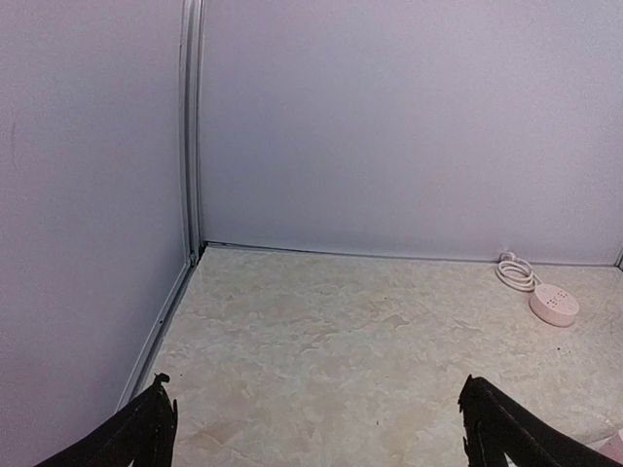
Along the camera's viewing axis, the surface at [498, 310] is 53.5 cm out.
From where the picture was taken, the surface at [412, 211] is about 67.1 cm away.
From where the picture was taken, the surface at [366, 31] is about 52.2 cm away.
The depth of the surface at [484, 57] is 53.9 cm.
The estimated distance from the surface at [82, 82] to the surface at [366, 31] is 46.1 cm.
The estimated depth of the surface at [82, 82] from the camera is 25.4 cm.
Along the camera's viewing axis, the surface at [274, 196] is 64.9 cm out.
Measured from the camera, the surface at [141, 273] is 43.8 cm away.
